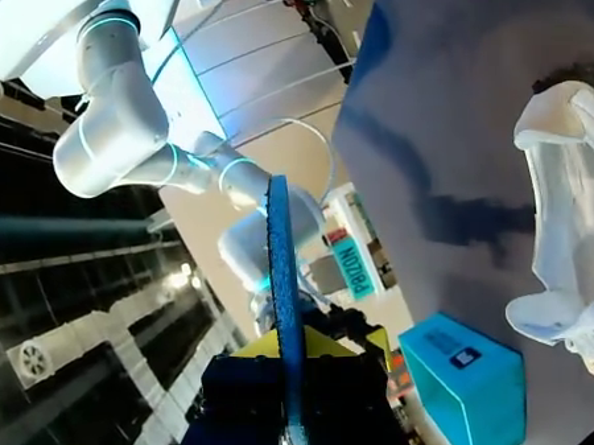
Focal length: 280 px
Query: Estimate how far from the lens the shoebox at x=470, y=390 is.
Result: 0.34 metres
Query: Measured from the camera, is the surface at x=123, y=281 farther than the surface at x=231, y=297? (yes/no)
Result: Yes
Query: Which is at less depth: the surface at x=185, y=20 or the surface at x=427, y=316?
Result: The surface at x=427, y=316
